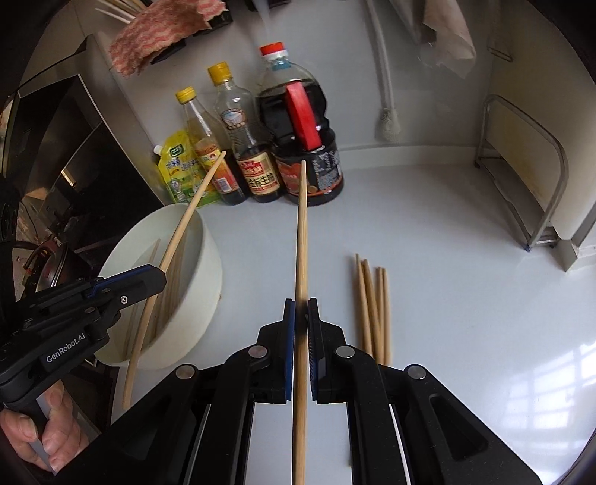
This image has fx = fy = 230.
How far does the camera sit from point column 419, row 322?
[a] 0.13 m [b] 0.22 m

[b]

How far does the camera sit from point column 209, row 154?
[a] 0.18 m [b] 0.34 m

[b]

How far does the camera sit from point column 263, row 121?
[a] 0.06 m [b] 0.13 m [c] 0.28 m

[c]

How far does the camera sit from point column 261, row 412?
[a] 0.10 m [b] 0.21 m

[b]

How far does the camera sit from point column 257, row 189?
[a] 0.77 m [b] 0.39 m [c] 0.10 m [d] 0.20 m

[b]

